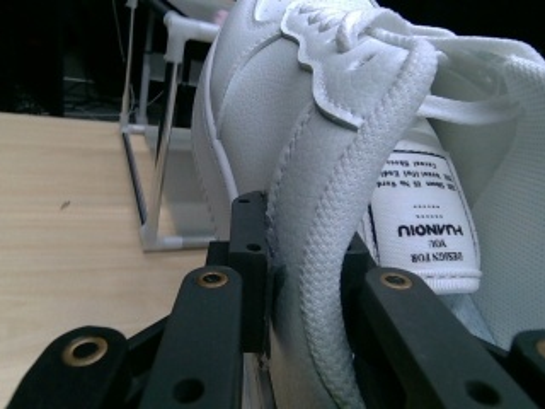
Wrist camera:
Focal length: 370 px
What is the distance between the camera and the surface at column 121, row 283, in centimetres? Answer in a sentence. From the viewpoint of this photo, the surface at column 121, row 283 is 29.0 cm away.
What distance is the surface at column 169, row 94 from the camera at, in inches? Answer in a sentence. The z-distance from the camera to the surface at column 169, row 94 is 10.2 in.
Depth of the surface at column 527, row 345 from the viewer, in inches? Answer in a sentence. The range from the camera to the surface at column 527, row 345 is 2.3 in.
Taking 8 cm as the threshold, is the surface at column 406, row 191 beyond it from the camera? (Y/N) Y
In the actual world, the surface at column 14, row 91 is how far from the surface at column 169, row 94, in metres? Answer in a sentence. As the crow flies, the surface at column 14, row 91 to the surface at column 169, row 94 is 1.908 m.
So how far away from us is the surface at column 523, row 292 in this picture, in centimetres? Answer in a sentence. Relative to the camera, the surface at column 523, row 292 sits at a depth of 10.2 cm.
